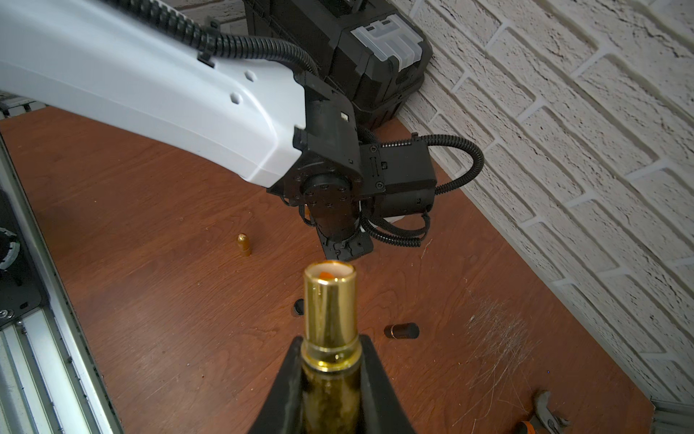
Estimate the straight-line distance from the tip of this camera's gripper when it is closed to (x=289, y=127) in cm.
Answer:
11.8

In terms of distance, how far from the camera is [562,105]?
0.40 meters

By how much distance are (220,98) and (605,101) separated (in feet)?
1.74

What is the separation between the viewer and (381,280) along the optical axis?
1.484 ft

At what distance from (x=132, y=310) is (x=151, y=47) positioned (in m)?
0.38

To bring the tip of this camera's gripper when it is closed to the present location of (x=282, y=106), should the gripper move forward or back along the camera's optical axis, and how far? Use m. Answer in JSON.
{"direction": "forward", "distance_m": 0.058}

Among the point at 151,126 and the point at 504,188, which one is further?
the point at 504,188

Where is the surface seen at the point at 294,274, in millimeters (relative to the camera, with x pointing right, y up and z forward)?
(-74, -97, 422)

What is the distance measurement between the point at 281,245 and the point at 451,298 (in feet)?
1.11

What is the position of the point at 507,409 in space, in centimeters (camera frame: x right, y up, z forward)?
(29.1, -31.0, 41.3)

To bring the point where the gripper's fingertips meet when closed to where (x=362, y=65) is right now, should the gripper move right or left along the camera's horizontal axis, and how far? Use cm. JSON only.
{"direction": "right", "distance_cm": 4.2}

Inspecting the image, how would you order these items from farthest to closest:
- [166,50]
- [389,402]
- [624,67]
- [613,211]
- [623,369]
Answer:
[623,369] > [613,211] > [624,67] > [166,50] > [389,402]

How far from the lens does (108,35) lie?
10.3cm

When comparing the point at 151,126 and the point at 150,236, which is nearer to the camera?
the point at 151,126

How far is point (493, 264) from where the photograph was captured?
20.36 inches

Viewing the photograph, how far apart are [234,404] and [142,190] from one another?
13.90 inches

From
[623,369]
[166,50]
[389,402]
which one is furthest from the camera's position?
[623,369]

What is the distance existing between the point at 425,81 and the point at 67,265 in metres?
0.73

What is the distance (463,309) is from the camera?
0.47m

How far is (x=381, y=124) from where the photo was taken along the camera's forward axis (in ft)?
1.96

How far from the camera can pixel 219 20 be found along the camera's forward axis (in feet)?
2.02

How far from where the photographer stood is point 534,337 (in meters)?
0.47

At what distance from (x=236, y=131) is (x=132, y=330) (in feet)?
1.21

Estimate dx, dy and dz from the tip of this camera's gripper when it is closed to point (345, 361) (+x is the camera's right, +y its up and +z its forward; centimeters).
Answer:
(0.2, 1.1, -2.5)

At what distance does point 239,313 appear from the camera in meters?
0.38

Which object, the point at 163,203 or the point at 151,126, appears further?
the point at 163,203

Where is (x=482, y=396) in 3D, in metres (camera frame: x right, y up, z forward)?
(0.247, -0.288, 0.413)
